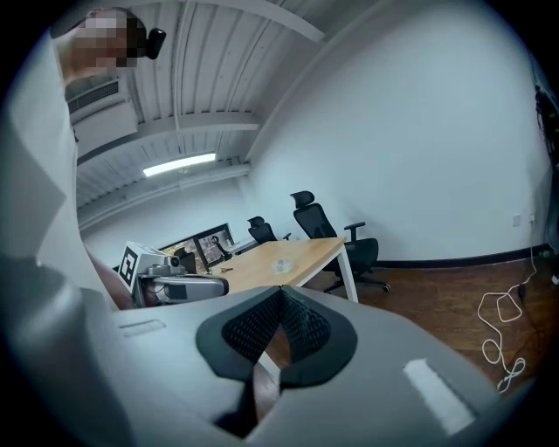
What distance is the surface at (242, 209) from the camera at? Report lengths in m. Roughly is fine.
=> 3.76 meters.
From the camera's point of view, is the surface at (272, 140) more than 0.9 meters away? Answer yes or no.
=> yes
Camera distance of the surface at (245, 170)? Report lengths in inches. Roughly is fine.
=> Close to 123 inches.
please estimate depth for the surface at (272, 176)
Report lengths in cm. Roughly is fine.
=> I'd estimate 254 centimeters.
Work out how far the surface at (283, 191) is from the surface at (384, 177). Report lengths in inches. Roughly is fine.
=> About 66 inches, straight-line.
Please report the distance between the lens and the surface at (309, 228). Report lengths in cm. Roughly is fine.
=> The camera is 126 centimeters from the surface at (309, 228).
